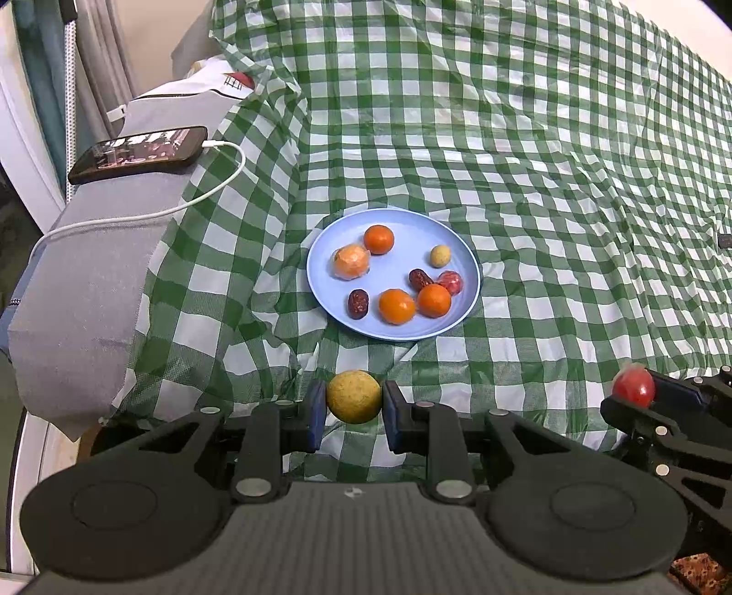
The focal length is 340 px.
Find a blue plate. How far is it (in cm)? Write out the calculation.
Location: (417, 234)
Endpoints: (309, 253), (477, 296)
Apparent size = √((477 − 309)² + (296 − 253)²) = 173 px
True size ≈ 20.1 cm
Distance = focal length × true size / apparent size = 340 × 20.1 / 173 = 39.5 cm
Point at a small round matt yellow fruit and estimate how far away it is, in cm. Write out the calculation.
Location: (352, 393)
Endpoints: (351, 371), (356, 423)
Apparent size = √((356 − 351)² + (423 − 371)²) = 52 px
True size ≈ 2.1 cm
Distance = focal length × true size / apparent size = 340 × 2.1 / 52 = 13.7 cm
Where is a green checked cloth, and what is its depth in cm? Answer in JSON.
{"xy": [565, 135], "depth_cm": 59.2}
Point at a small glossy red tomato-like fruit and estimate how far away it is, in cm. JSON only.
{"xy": [634, 385], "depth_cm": 14.2}
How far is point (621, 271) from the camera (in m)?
0.401
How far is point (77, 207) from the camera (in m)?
0.239
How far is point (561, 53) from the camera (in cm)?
48.9
